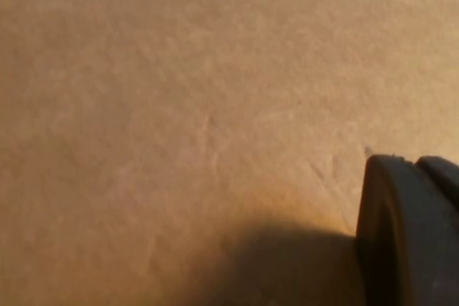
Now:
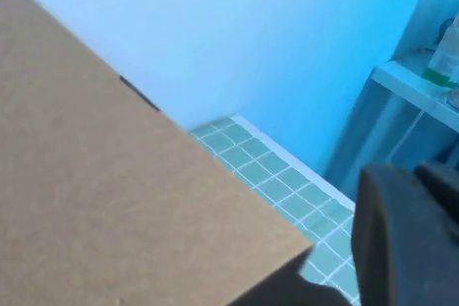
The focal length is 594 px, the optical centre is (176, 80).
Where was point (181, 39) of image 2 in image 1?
out of view
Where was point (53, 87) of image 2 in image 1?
out of view
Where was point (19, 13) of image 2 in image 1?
out of view
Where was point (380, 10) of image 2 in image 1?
out of view
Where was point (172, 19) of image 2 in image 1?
out of view
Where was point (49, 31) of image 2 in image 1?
out of view
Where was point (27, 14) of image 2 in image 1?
out of view
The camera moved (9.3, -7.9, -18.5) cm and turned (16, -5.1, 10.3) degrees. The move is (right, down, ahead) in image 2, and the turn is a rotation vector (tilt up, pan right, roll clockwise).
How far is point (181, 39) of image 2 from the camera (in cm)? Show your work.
Same point in image 1: out of view, so can't triangulate
Depth by eye: about 68.6 cm
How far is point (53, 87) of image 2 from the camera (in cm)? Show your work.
Same point in image 1: out of view, so can't triangulate
Depth by eye: about 39.7 cm
